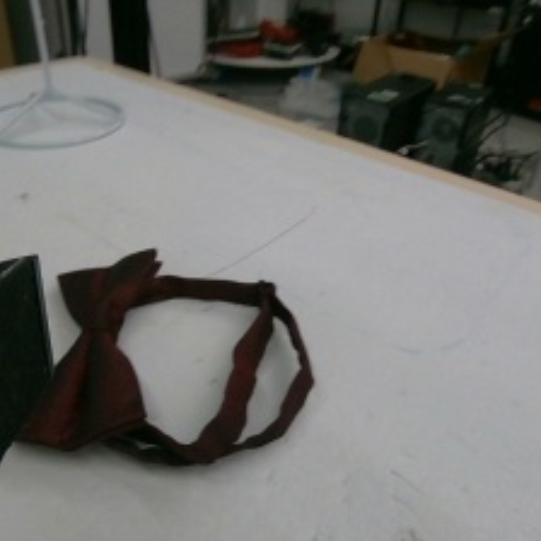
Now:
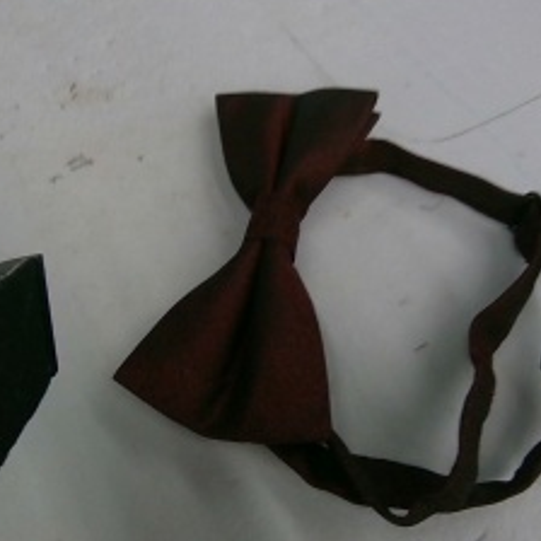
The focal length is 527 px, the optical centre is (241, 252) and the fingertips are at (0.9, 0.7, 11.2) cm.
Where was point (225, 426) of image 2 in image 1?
[78, 435]
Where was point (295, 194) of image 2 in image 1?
[110, 306]
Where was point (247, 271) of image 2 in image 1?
[84, 348]
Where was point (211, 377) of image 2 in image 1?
[66, 411]
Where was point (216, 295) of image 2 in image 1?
[63, 364]
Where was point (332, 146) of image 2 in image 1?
[131, 279]
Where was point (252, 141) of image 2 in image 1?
[82, 290]
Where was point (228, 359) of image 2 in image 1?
[77, 403]
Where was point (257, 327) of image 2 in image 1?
[92, 374]
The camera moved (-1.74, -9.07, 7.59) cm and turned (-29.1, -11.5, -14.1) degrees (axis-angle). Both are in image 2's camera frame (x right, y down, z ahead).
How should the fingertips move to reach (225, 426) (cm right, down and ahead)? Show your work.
Match in image 1: (78, 435)
Lens distortion: small
Corrected for the turn = (78, 435) rotated by (29.1, 11.5, 14.1) degrees = (188, 130)
Shift in y = 130 - 426 = -296 px
Pixels from centre = 130 - 252 = -122 px
Depth = (focal length · move down - pixels from centre · move ahead) / shift = (527 · (-9.07) - (-122) · 7.59) / (-296) = (-4779.89 - (-925.98)) / (-296) = -3853.91 / (-296) = 13.0 cm
Right of the camera = (x - centre x) · depth / focal length = (225 - 241) · 13.0 / 527 = -0.4 cm
Down from the camera = (y - centre y) · depth / focal length = (426 - 252) · 13.0 / 527 = 4.3 cm
From the fingertips = (right, down, depth) - fingertips = (-0.4, 4.3, 13.0) - (0.9, 0.7, 11.2) = (-1.3, 3.6, 1.8) cm
Is that point where the fingertips would close? no
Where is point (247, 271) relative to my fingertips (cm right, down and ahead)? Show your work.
Match in image 1: (84, 348)
Lens distortion: small
Corrected for the turn = (84, 348) rotated by (29.1, 11.5, 14.1) degrees = (205, 47)
Shift in y = 47 - 271 = -224 px
Pixels from centre = 47 - 252 = -205 px
Depth = (focal length · move down - pixels from centre · move ahead) / shift = (527 · (-9.07) - (-205) · 7.59) / (-224) = (-4779.89 - (-1555.95)) / (-224) = -3223.94 / (-224) = 14.4 cm
Right of the camera = (x - centre x) · depth / focal length = (247 - 241) · 14.4 / 527 = 0.2 cm
Down from the camera = (y - centre y) · depth / focal length = (271 - 252) · 14.4 / 527 = 0.5 cm
From the fingertips = (right, down, depth) - fingertips = (0.2, 0.5, 14.4) - (0.9, 0.7, 11.2) = (-0.7, -0.2, 3.2) cm
Is that point where the fingertips would close? no
